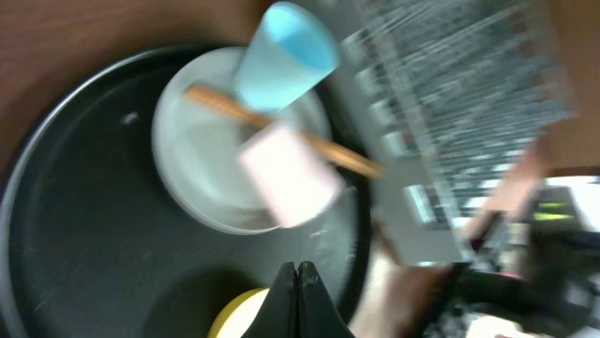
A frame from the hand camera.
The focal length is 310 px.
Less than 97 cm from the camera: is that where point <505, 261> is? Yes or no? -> yes
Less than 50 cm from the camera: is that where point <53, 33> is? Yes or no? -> yes
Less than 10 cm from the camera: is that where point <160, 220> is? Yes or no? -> no
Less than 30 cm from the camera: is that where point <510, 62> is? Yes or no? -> no
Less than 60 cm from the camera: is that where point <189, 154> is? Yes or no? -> yes
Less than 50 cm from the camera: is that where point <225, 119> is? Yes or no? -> yes
